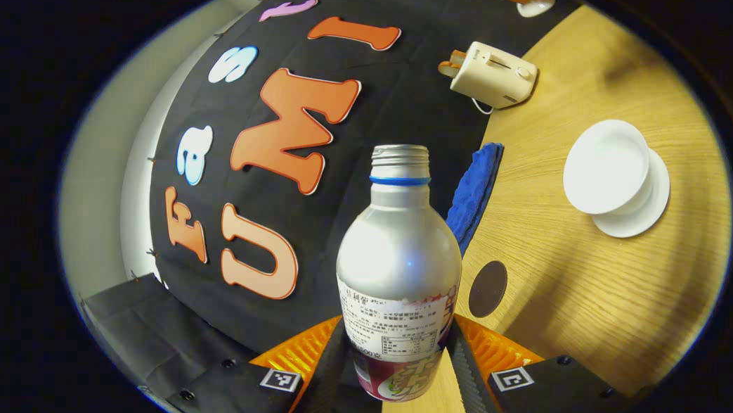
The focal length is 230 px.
1. quick q: point [452, 311] farther from cam than point [336, 323]? True or false?
False.
2. Give me the depth of point [329, 64]. Round it. Answer in a sentence.
It's about 51 cm away.
3. How far apart, point to point, are point [367, 284] and point [471, 236]? Round it. Tell me briefly.
approx 39 cm
4. Estimate the true distance between point [439, 383] and point [329, 64]. Round it. Tell me briefly.
Estimated: 86 cm.
